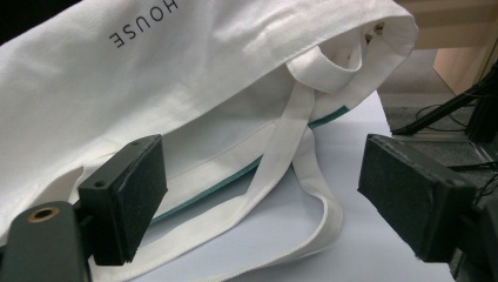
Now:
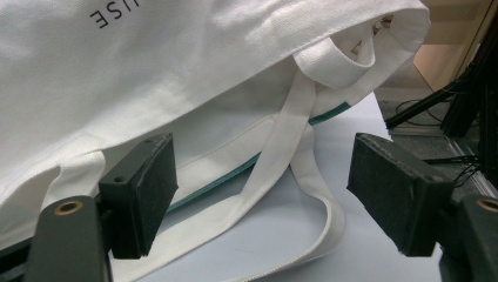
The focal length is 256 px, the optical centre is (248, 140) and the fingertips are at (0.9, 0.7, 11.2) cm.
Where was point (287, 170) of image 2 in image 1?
[289, 172]
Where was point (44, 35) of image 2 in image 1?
[72, 56]
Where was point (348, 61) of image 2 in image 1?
[334, 67]
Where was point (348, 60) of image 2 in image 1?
[334, 65]
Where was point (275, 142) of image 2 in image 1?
[276, 145]
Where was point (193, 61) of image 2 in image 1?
[198, 73]
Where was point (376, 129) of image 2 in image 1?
[383, 132]
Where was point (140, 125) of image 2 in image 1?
[152, 130]
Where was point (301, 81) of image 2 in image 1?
[300, 88]
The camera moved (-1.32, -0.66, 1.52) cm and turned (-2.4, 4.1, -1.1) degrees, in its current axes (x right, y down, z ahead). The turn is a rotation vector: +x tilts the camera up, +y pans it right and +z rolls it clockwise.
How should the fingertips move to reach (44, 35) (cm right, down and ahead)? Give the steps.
In image 1: (72, 56)
Lens distortion: small
Corrected for the turn = (72, 56) rotated by (2.4, -4.1, 1.1) degrees = (42, 35)
Shift in x = 42 - 44 = -2 px, too small to triangulate
Depth ~ 14.5 cm
Right of the camera ~ -11.7 cm
Down from the camera ~ -6.0 cm
From the fingertips = (right, down, depth) - fingertips = (-11.7, -6.0, 14.5) - (0.9, 0.7, 11.2) = (-12.6, -6.7, 3.3) cm
Would the fingertips close on that exact spot? no
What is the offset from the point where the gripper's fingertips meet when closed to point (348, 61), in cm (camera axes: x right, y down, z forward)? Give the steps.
In image 1: (334, 67)
Lens distortion: small
Corrected for the turn = (334, 67) rotated by (2.4, -4.1, 1.1) degrees = (316, 58)
Shift in x = 316 - 348 = -32 px
Pixels from centre = 316 - 248 = 68 px
Depth = (focal length * move right - pixels from centre * move ahead) / shift = (256 * (-1.32) - 68 * 1.52) / (-32) = (-337.92 - 103.36) / (-32) = -441.28 / (-32) = 13.8 cm
Right of the camera = (x - centre x) * depth / focal length = (348 - 248) * 13.8 / 256 = 5.4 cm
Down from the camera = (y - centre y) * depth / focal length = (61 - 140) * 13.8 / 256 = -4.3 cm
From the fingertips = (right, down, depth) - fingertips = (5.4, -4.3, 13.8) - (0.9, 0.7, 11.2) = (4.5, -5.0, 2.6) cm
Would the fingertips close on that exact spot? no
